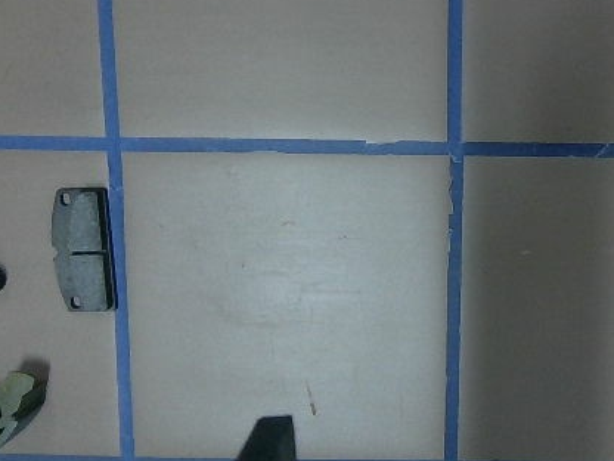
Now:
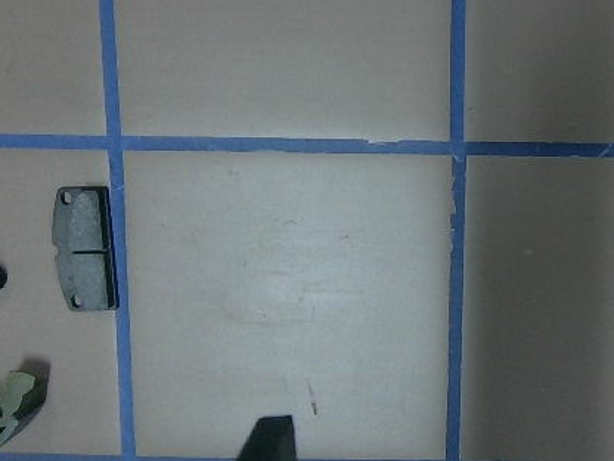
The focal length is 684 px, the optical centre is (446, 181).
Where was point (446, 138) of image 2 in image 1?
[444, 138]
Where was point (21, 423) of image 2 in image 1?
[20, 424]
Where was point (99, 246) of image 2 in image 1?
[98, 247]
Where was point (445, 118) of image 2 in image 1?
[442, 119]
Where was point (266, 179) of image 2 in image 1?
[265, 180]
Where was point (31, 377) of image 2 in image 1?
[31, 378]
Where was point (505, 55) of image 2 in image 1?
[502, 56]
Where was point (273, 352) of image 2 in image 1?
[272, 353]
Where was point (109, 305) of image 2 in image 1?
[109, 305]
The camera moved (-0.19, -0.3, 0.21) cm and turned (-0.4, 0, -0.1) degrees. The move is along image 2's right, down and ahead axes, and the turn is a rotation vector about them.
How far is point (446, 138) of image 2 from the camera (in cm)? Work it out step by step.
Match in image 1: (444, 138)
Lens distortion: small
Corrected for the turn = (444, 138) rotated by (0.4, 0, 0.1) degrees = (444, 133)
Shift in y = 133 - 138 = -5 px, too small to triangulate
Estimated depth ≈ 47.2 cm
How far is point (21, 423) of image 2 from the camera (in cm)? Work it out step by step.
Match in image 1: (20, 424)
Lens distortion: small
Corrected for the turn = (20, 424) rotated by (0.4, 0, 0.1) degrees = (21, 418)
Shift in y = 418 - 423 = -5 px, too small to triangulate
Estimated depth ≈ 48.5 cm
